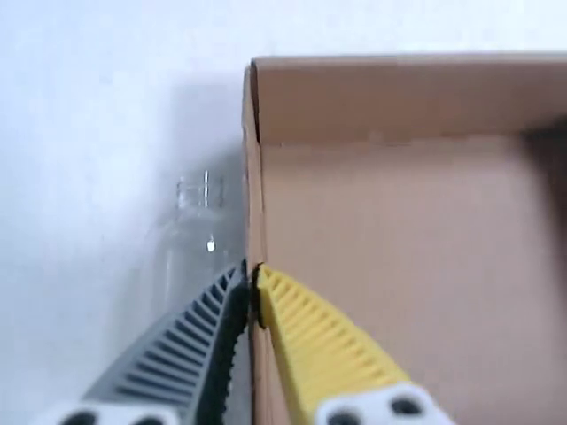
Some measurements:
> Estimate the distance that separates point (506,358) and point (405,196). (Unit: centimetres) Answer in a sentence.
From point (506,358) to point (405,196) it is 7.7 cm.
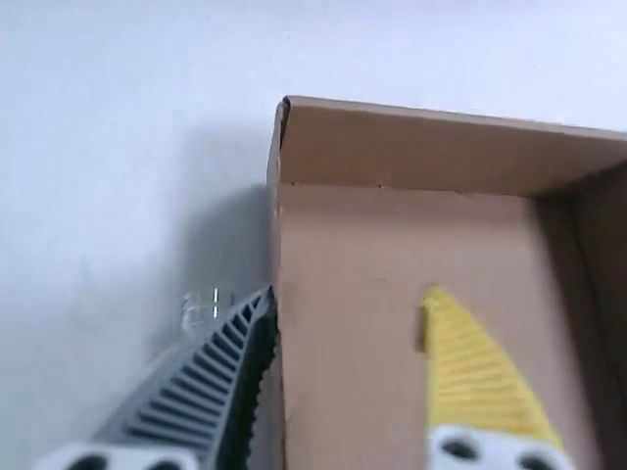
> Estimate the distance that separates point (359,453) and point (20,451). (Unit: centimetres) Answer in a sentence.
From point (359,453) to point (20,451) it is 11.4 cm.
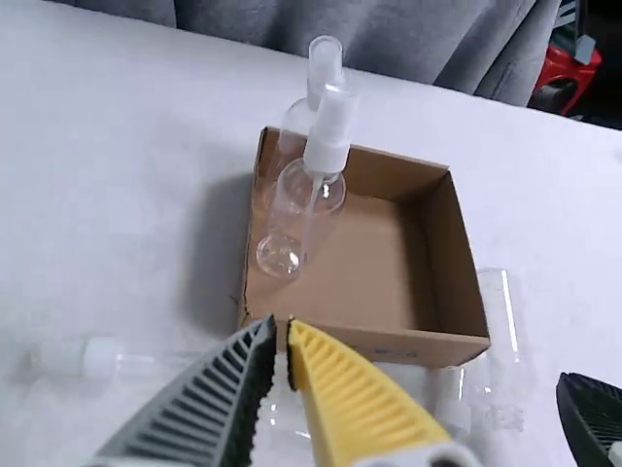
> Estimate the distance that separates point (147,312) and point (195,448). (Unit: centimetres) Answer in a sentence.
From point (147,312) to point (195,448) it is 19.9 cm.
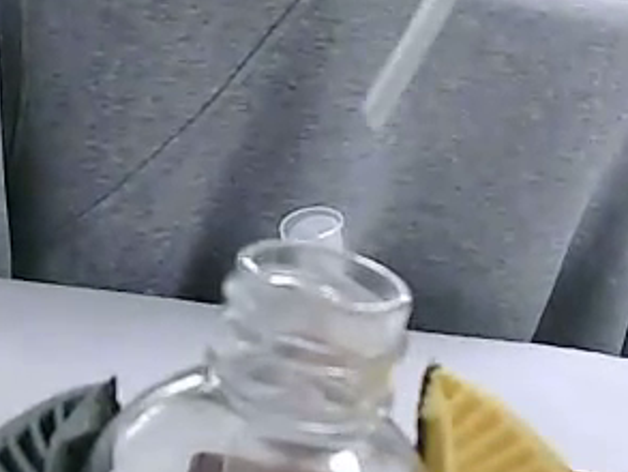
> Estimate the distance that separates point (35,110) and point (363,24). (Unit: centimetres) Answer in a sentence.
From point (35,110) to point (363,24) it is 16.7 cm.
